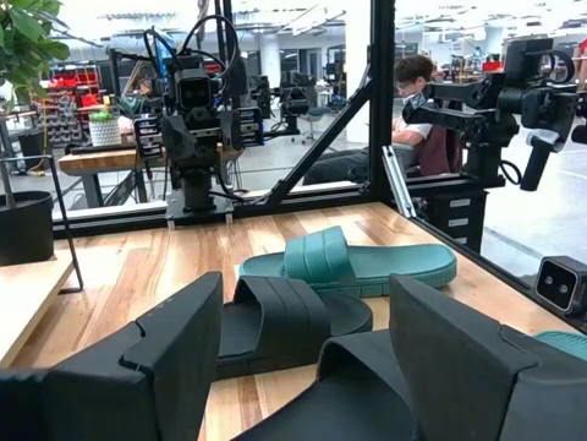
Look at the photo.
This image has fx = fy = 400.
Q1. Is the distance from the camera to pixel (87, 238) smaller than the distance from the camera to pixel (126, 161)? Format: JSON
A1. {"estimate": true}

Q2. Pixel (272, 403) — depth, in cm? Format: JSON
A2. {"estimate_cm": 33.8}

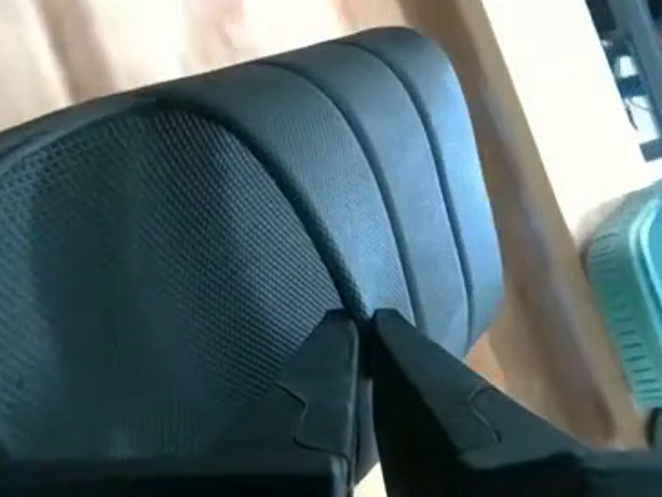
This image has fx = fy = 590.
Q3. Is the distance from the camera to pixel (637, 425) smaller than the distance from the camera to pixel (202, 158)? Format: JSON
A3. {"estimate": false}

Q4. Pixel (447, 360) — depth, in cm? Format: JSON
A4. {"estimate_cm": 8.5}

